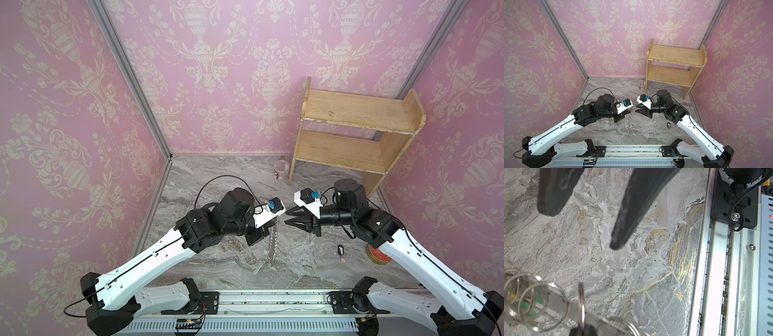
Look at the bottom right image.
From where the picture was taken, the point at (726, 304) is about 41.5 cm away.
Measured point to point, the point at (561, 330) and the point at (727, 279) are 27.2 cm apart.
The point at (727, 279) lies at roughly 42.6 cm from the camera.
Taking depth into account, the point at (572, 213) and the point at (610, 187) are 8.8 cm apart.
